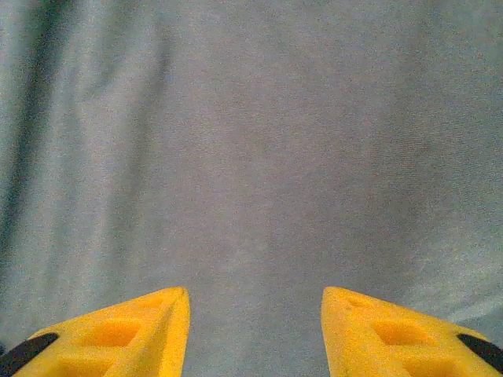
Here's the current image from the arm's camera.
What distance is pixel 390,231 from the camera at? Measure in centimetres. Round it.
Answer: 13cm or so.
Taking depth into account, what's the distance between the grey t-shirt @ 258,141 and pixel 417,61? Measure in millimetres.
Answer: My estimate is 75mm.
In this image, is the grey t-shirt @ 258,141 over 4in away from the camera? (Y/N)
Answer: Y
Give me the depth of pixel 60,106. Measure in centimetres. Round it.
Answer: Around 21cm.
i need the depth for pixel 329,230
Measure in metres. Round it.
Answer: That's 0.14m.
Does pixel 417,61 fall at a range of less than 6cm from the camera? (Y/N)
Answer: N
